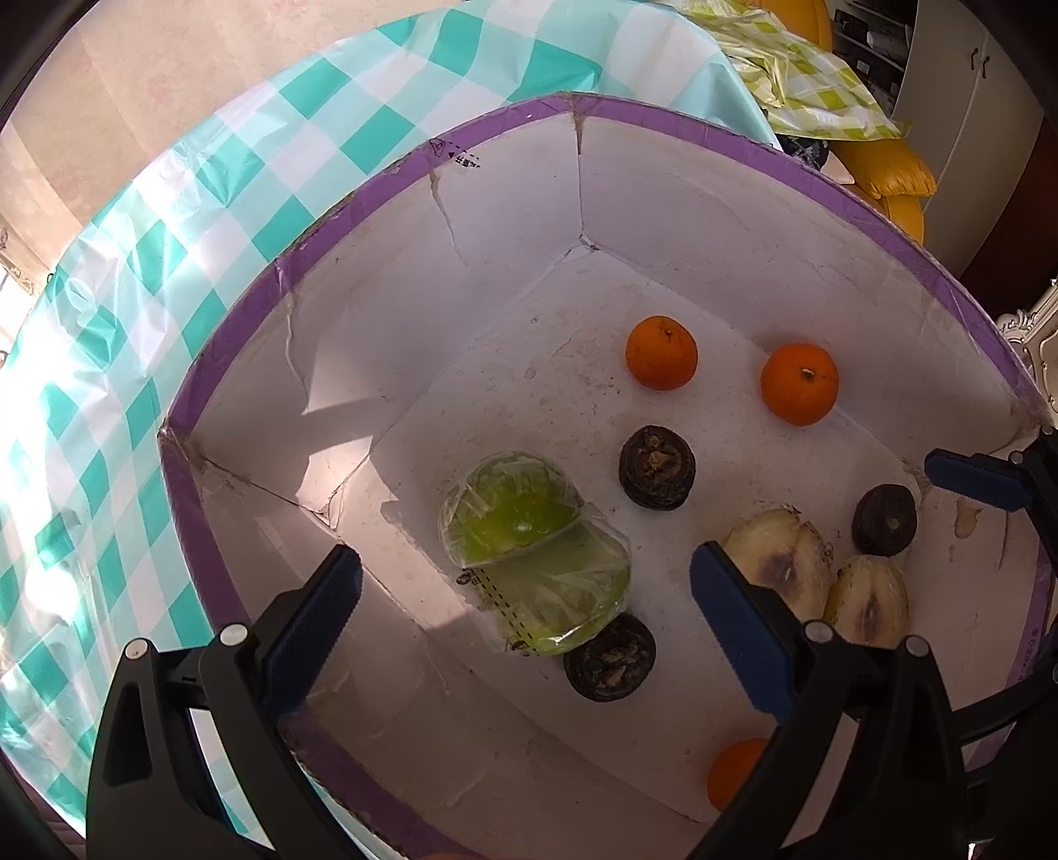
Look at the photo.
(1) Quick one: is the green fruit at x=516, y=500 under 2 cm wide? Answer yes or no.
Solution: no
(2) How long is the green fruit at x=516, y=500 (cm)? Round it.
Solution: about 5 cm
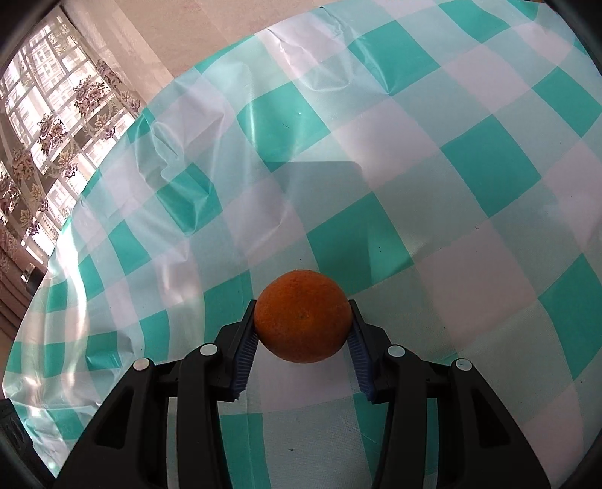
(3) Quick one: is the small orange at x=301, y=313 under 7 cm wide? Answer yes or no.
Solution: yes
